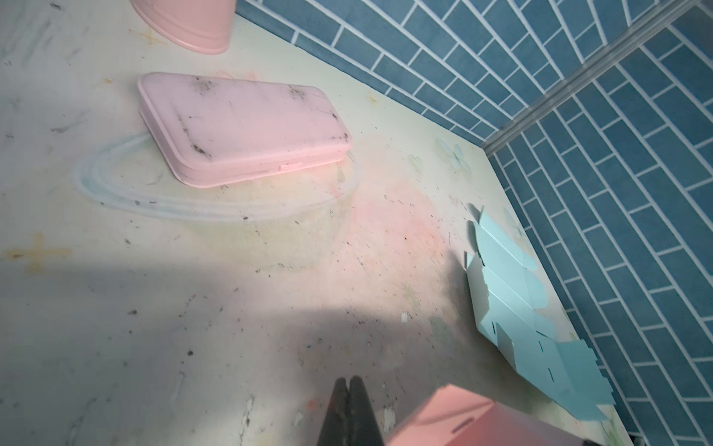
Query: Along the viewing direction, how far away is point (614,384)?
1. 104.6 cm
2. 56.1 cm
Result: 2. 56.1 cm
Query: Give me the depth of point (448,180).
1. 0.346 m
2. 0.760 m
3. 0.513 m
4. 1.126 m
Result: 3. 0.513 m
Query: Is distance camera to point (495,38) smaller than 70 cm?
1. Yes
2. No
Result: 1. Yes
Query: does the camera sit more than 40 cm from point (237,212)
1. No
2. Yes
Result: 1. No
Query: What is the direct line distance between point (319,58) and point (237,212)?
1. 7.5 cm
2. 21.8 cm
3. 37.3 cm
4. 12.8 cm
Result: 3. 37.3 cm
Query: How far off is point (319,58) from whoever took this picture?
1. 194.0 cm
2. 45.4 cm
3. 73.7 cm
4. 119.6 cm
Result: 2. 45.4 cm
